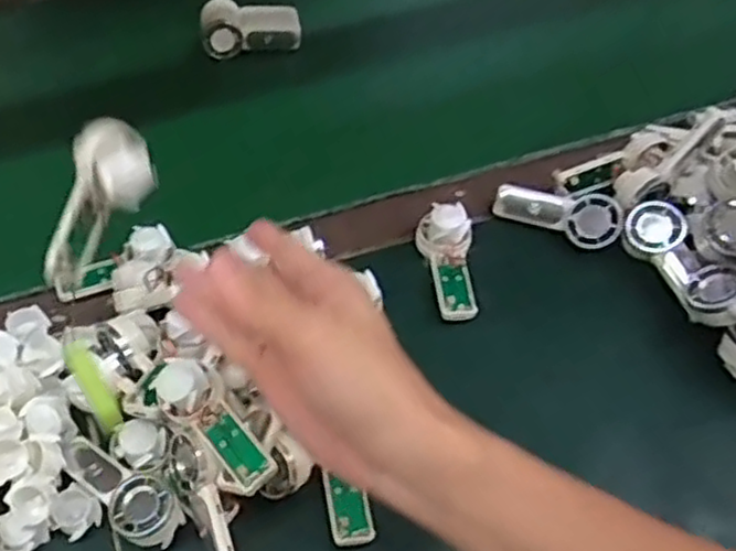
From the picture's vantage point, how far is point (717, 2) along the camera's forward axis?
93.5 centimetres

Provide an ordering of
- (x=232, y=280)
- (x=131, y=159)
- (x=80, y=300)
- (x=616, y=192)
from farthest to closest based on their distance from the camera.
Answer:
1. (x=616, y=192)
2. (x=80, y=300)
3. (x=131, y=159)
4. (x=232, y=280)

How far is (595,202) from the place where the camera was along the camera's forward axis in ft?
1.994

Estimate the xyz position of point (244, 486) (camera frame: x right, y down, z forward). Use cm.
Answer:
(-7.1, 11.9, 41.6)

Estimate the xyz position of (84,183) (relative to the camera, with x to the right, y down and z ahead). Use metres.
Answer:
(-0.163, -0.052, 0.427)

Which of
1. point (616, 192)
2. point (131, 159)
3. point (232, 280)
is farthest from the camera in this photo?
point (616, 192)

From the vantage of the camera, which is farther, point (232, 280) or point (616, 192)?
point (616, 192)

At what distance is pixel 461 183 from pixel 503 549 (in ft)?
1.216

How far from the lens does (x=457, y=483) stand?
1.064 ft

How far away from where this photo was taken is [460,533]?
332 millimetres

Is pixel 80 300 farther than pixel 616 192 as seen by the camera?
No

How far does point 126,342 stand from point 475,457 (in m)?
0.272

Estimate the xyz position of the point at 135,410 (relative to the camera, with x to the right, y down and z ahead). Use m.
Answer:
(-0.145, 0.084, 0.450)

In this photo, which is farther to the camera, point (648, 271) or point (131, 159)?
point (648, 271)

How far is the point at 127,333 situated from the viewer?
500mm

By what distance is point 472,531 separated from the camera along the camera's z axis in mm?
329

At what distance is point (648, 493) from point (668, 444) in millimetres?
36

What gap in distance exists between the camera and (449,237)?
0.588 m

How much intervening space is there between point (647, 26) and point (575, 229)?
1.471 ft

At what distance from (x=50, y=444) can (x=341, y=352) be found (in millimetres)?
237

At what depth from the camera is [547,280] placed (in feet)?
1.924

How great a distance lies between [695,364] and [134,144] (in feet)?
1.311

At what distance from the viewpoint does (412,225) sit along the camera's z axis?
624mm
